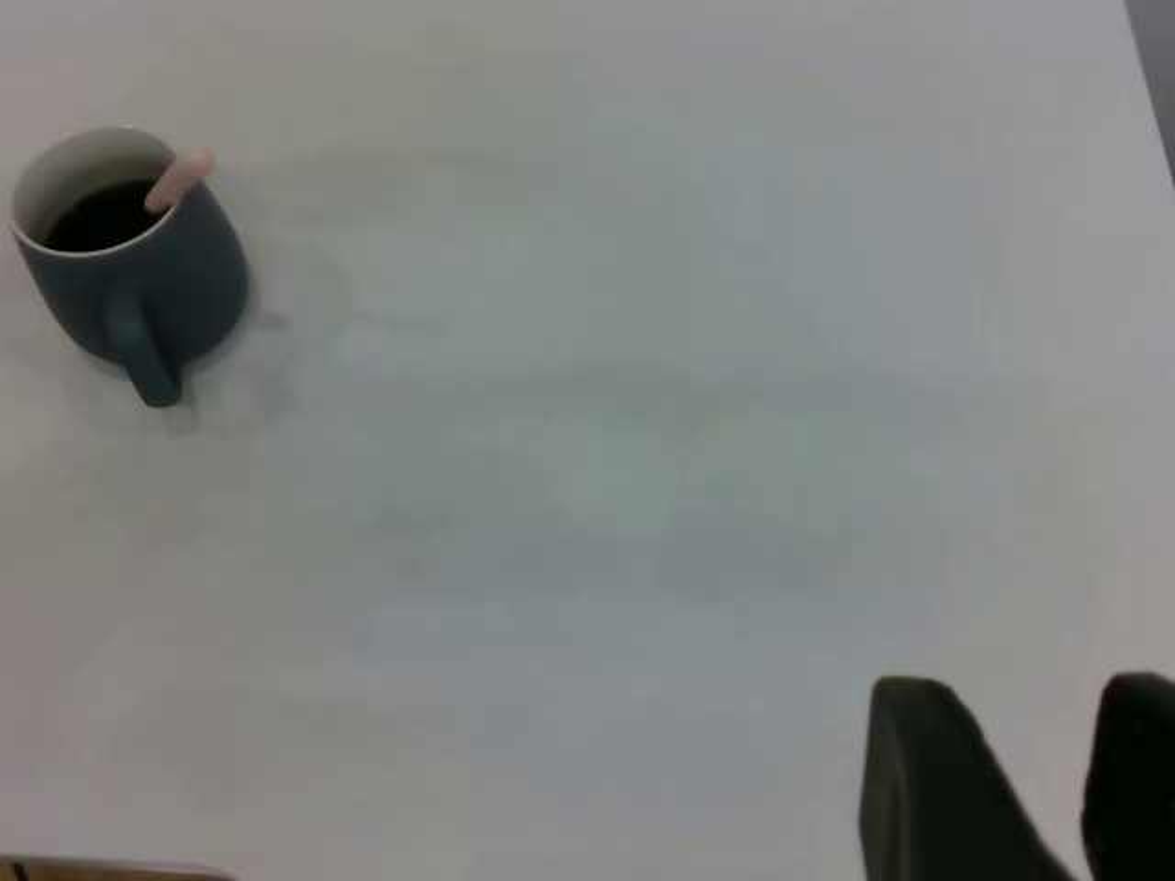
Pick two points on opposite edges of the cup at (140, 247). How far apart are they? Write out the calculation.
Physical size ≈ 9.9 cm
Edges: (62, 325), (205, 183)
Size in the image = √((205 − 62)² + (325 − 183)²) = 202 px
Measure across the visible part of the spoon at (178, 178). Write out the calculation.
Physical size ≈ 3.9 cm
Edges: (148, 210), (207, 150)
Size in the image = √((207 − 148)² + (210 − 150)²) = 84 px
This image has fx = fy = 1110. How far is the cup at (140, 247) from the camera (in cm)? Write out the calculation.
Distance from the camera = focal length × physical size ÷ size in the image = 1110 × 9.9 ÷ 202 = 54.4 cm
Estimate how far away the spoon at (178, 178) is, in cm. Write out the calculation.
Distance from the camera = focal length × physical size ÷ size in the image = 1110 × 3.9 ÷ 84 = 51.5 cm
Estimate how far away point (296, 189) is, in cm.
61.7
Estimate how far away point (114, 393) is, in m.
0.548
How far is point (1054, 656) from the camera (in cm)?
49.2
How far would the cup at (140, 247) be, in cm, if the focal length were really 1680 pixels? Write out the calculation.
Distance from the camera = focal length × physical size ÷ size in the image = 1680 × 9.9 ÷ 202 = 82.3 cm
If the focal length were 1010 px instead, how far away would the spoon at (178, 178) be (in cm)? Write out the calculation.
Distance from the camera = focal length × physical size ÷ size in the image = 1010 × 3.9 ÷ 84 = 46.9 cm
